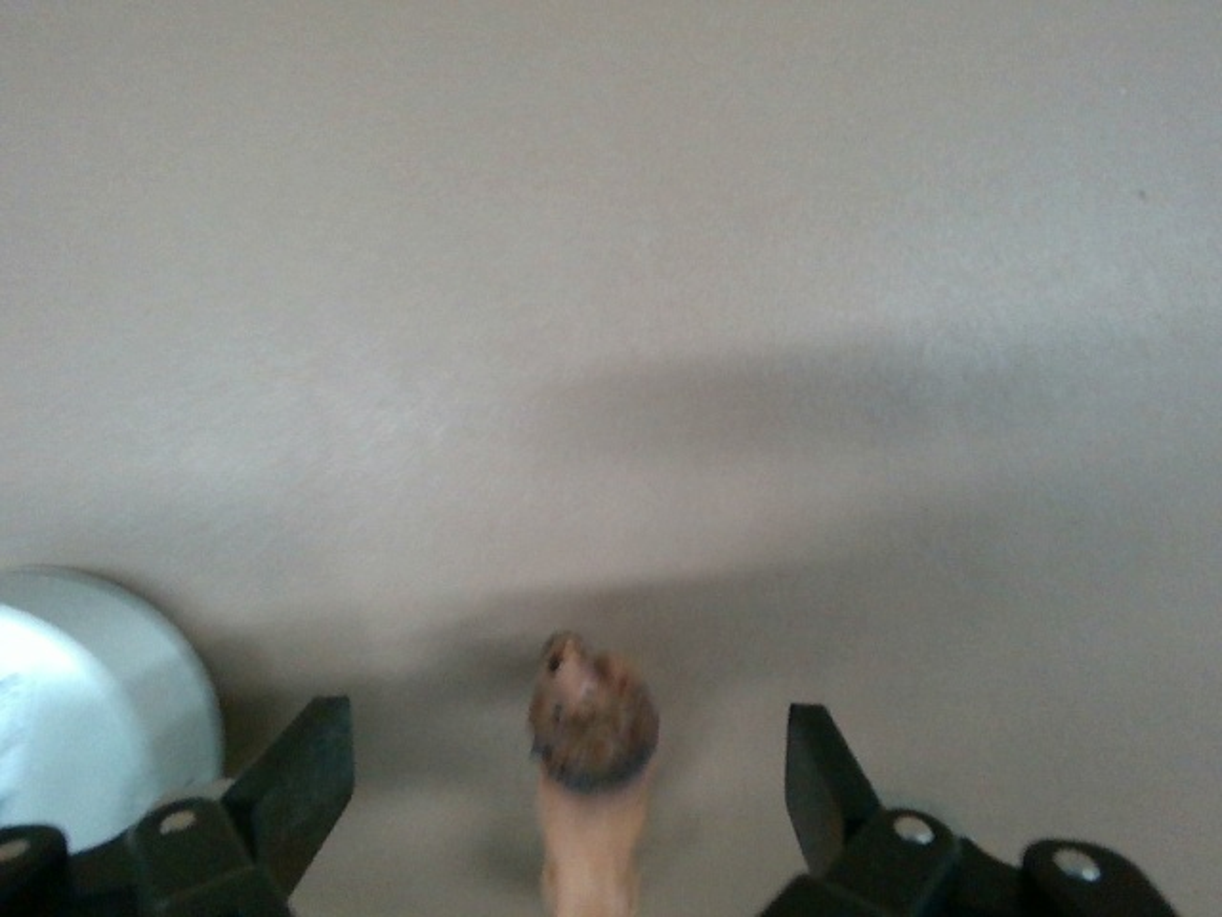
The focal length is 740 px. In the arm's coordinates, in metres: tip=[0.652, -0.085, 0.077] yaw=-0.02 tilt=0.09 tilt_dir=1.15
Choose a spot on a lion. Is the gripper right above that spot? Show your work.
Lion: at (594, 717)
Where the gripper would land: (572, 718)
Offset right in the picture ≈ 0.005 m
Offset up in the picture ≈ 0.000 m
Picture right, in the arm's axes = (cos(yaw), sin(yaw)) = (cos(-0.02), sin(-0.02)) = (1.000, -0.020)
Picture up, in the arm's axes = (-sin(yaw), cos(yaw)) = (0.020, 1.000)
Move = offset right * picture right + offset up * picture up = 0.005 * (1.000, -0.020) + 0.000 * (0.020, 1.000) = (0.005, 0.000) m
Target = tip + move = (0.652, -0.085) + (0.005, 0.000) = (0.657, -0.085) m
Length of the move = sqrt(0.005^2 + 0.000^2) = 0.005 m
Lined up (within 0.02 m)? 0.005 < 0.02, so yes
